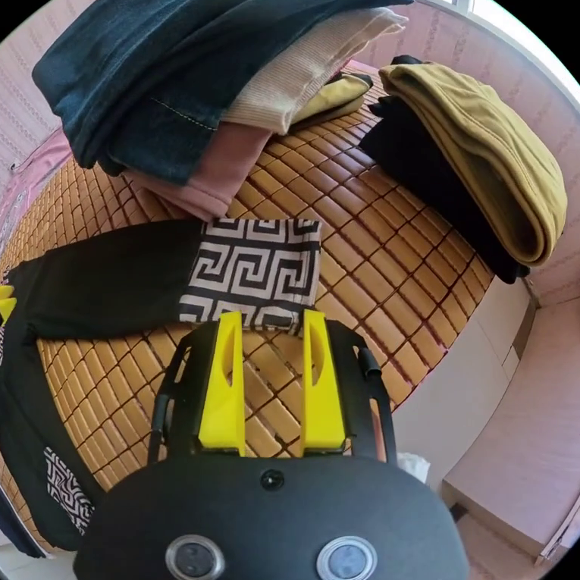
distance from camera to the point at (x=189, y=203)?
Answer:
16.9 centimetres
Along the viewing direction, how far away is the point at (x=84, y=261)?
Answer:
20.1 centimetres
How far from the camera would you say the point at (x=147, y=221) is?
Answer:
21.6 centimetres
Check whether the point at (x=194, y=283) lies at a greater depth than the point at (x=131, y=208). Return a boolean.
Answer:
false
